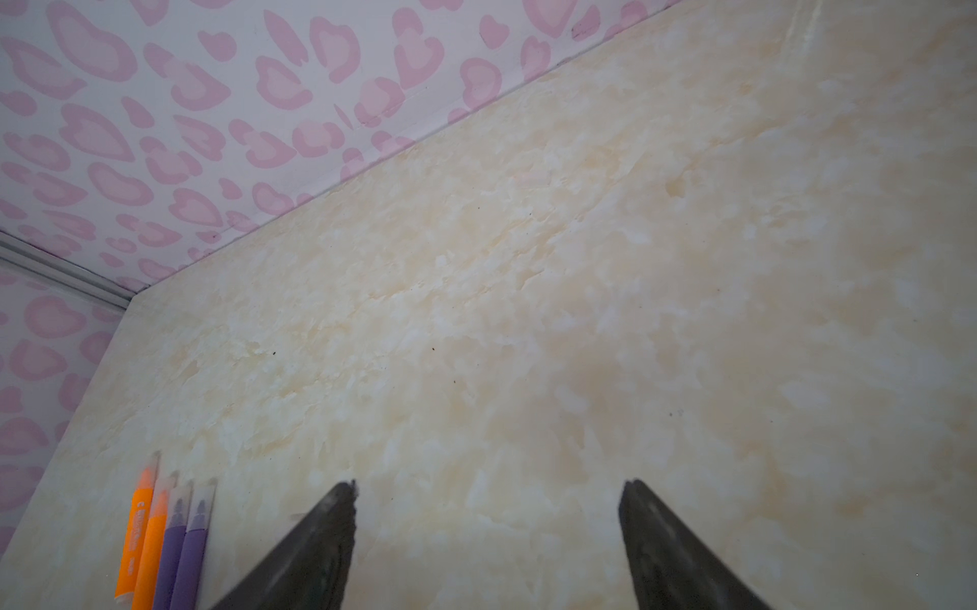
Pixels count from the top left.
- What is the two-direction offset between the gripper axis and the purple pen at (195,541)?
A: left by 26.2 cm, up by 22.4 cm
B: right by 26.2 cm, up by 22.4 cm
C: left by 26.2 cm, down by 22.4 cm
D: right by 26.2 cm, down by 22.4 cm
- C
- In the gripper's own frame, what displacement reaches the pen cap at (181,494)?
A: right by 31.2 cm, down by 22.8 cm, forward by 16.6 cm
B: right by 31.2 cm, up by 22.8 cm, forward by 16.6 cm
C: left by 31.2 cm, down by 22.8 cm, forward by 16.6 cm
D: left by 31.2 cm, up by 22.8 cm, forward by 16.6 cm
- C
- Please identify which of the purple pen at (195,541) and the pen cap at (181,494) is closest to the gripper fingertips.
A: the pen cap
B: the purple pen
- B
